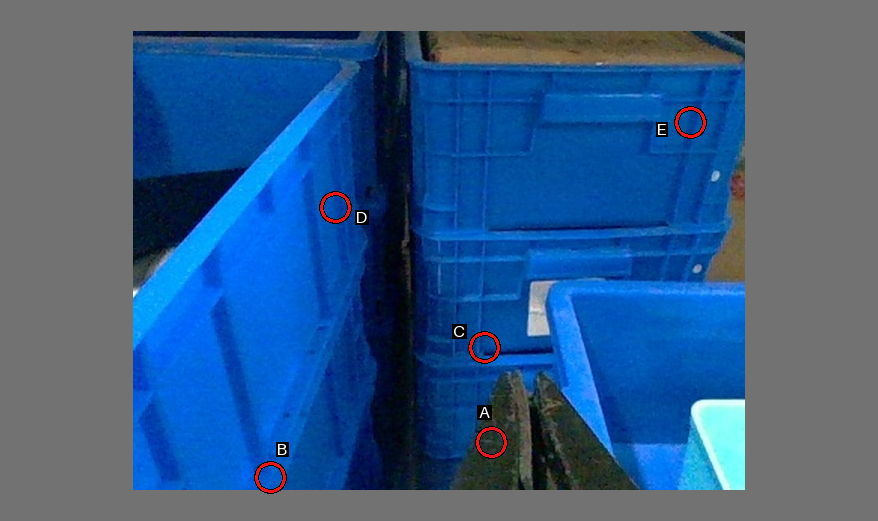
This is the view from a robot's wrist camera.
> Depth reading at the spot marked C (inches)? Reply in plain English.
It's roughly 26.1 inches from the lens.
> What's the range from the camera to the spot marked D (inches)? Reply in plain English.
Roughly 18.6 inches from the viewpoint.
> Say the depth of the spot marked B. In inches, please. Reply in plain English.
Close to 13.5 inches.
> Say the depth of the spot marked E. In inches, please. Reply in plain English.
Depth: 21.3 inches.
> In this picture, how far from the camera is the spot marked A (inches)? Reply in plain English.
That's 3.2 inches.
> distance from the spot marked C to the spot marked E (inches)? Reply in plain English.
12.2 inches
